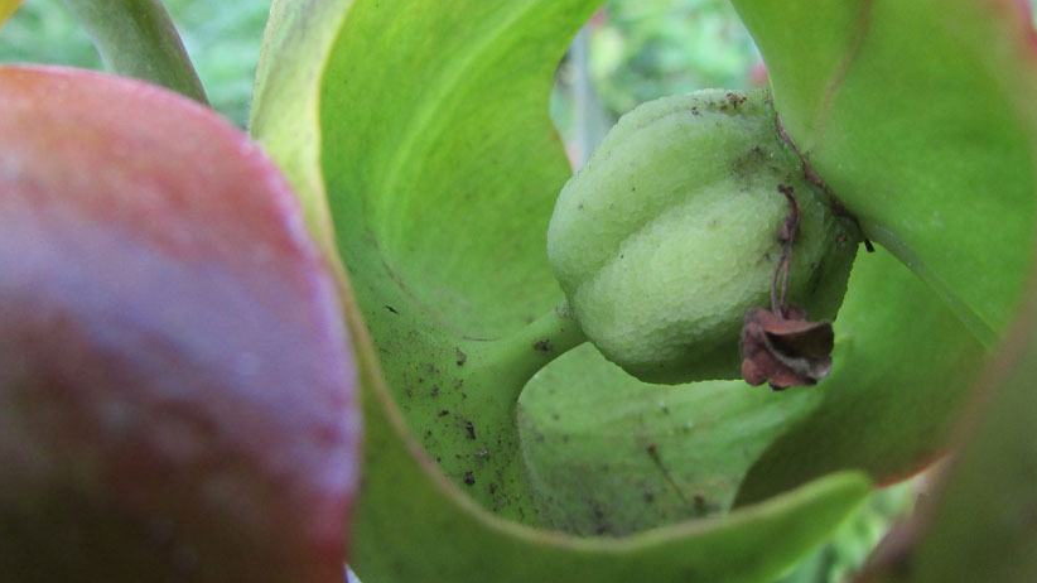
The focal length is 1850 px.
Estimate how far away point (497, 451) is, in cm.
11.5
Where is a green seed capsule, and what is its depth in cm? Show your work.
Location: (694, 236)
Opposite edges: (573, 312), (802, 169)
Size in pixels = sqrt((802 - 573)^2 + (312 - 169)^2) = 270 px
Real size: about 1.6 cm
Distance from the camera = focal length * real size / size in pixels = 1850 * 1.6 / 270 = 11.0 cm
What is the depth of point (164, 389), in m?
0.078
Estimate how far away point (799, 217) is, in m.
0.108
